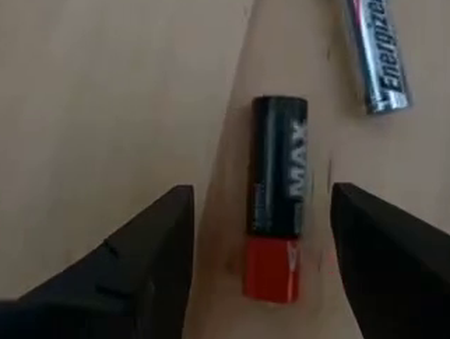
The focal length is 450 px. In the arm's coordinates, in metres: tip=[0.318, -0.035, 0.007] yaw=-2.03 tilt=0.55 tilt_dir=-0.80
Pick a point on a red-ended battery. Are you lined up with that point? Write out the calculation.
Red-ended battery: at (280, 177)
Where the gripper would land: (261, 203)
Error right in the image ≈ 0.004 m
Error up in the image ≈ 0.005 m
Image right, in the arm's axes = (cos(yaw), sin(yaw)) = (cos(-2.03), sin(-2.03)) = (-0.443, -0.896)
Image up, in the arm's axes = (-sin(yaw), cos(yaw)) = (0.896, -0.443)
Move = error right * image right + error up * image up = 0.004 * (-0.443, -0.896) + 0.005 * (0.896, -0.443) = (0.003, -0.006) m
Target = tip + move = (0.318, -0.035) + (0.003, -0.006) = (0.321, -0.041) m
Length of the move = sqrt(0.003^2 + (-0.006)^2) = 0.007 m
Lined up (within 0.02 m)? 0.007 < 0.02, so yes
